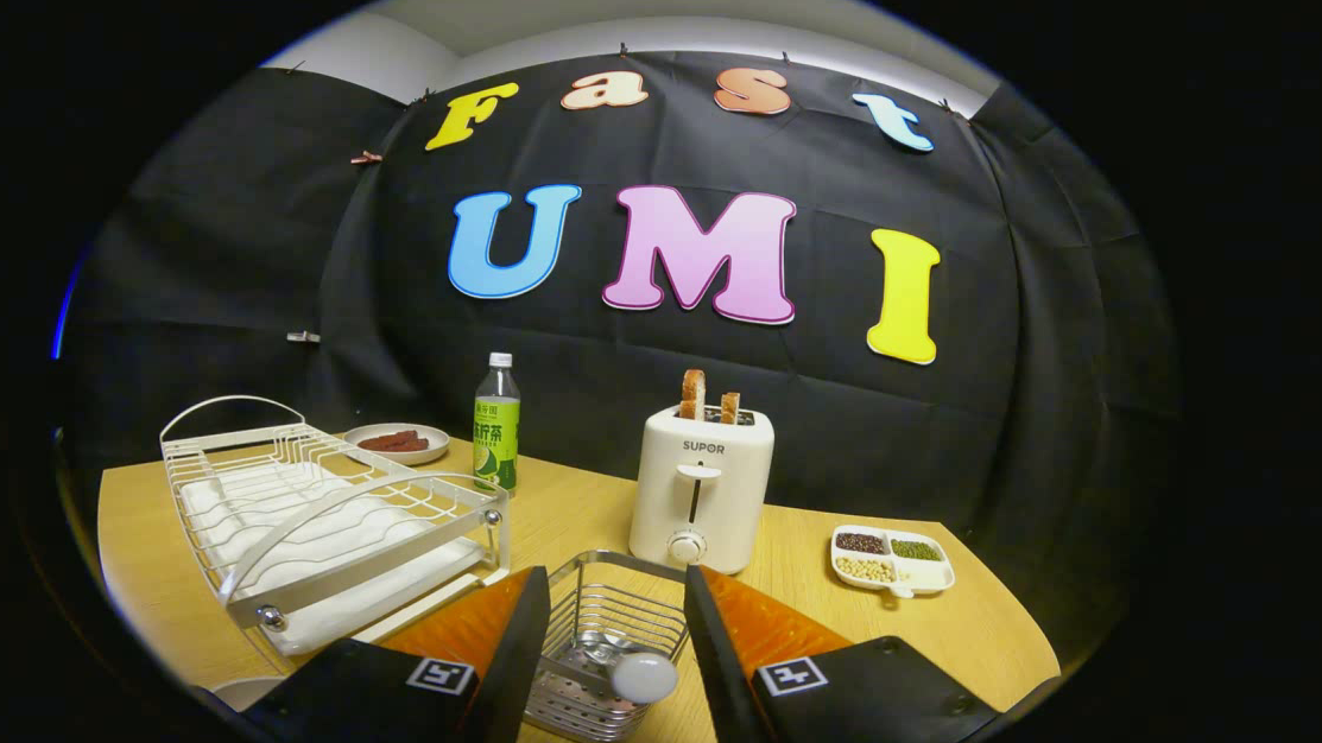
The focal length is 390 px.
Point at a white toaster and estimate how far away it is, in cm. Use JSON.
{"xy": [703, 469], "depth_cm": 32.8}
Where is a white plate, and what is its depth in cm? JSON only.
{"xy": [371, 430], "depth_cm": 64.2}
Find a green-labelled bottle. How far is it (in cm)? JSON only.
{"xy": [498, 398], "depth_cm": 46.9}
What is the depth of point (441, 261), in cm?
76.5
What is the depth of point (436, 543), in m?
0.235
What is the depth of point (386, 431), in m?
0.672
